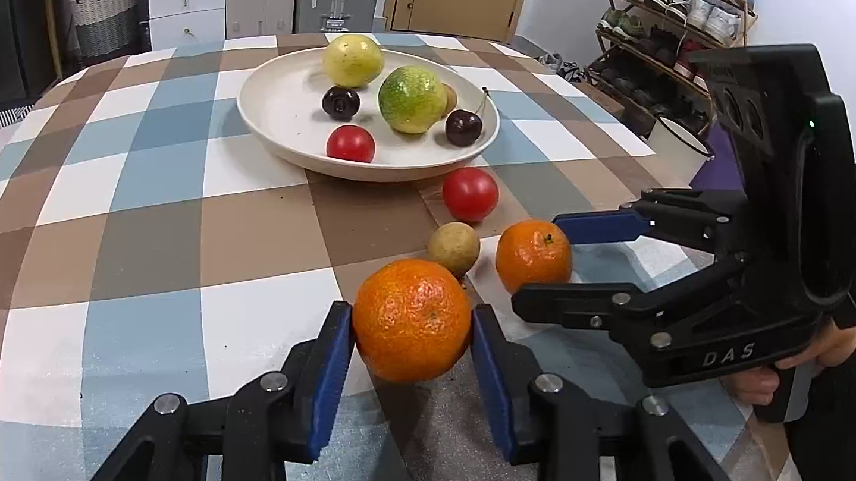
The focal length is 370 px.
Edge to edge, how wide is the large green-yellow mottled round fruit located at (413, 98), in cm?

I'd estimate 4.5 centimeters.

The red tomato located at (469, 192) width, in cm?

roughly 3.1 centimeters

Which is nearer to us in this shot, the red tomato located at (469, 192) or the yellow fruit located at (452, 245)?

The nearer one is the yellow fruit.

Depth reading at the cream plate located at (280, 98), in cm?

The cream plate located at (280, 98) sits about 27.2 centimeters away.

